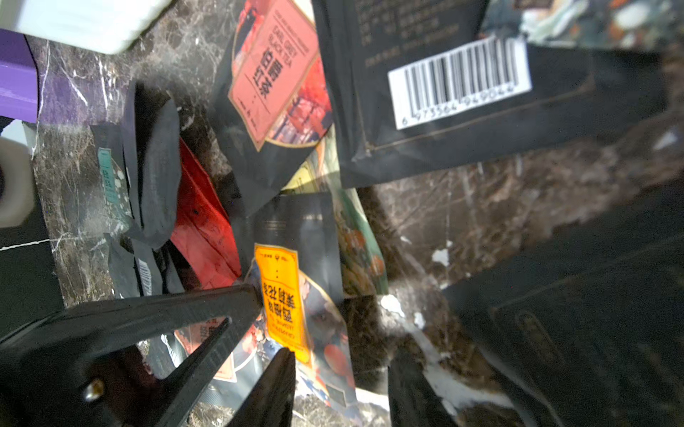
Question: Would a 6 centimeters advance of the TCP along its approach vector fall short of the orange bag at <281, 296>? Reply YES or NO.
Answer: NO

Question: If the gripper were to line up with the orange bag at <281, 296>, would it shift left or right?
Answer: Left

